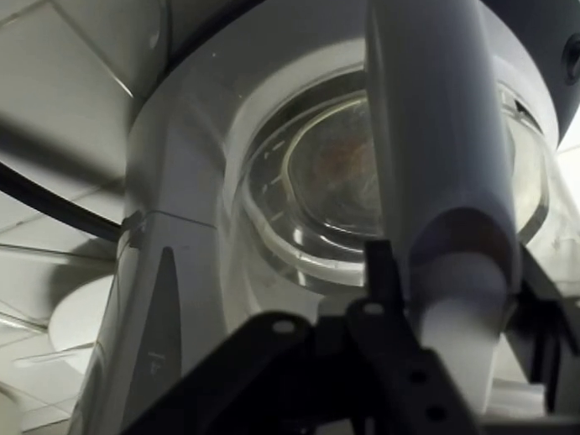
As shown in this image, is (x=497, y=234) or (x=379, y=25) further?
(x=379, y=25)

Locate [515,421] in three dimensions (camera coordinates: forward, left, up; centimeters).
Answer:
(9.5, -3.5, -3.2)

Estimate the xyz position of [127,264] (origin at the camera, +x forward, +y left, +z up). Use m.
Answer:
(0.250, 0.064, -0.018)

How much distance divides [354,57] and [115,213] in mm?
221

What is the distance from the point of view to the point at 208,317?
0.738 ft

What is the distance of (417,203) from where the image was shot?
14.4 centimetres

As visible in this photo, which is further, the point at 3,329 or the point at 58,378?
the point at 58,378

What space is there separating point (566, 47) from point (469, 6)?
14.1 cm

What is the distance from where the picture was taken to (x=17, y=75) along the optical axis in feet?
1.087

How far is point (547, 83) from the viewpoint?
0.896ft

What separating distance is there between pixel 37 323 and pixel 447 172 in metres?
0.459

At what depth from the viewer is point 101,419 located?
19.7 centimetres

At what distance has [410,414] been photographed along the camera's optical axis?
8.8 centimetres

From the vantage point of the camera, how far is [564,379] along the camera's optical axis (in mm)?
117

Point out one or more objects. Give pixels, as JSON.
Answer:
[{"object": "kettle", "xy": [331, 175]}]

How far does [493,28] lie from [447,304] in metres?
0.153

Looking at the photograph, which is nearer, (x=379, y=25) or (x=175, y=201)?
(x=379, y=25)

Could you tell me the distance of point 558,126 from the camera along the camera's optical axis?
0.974 ft
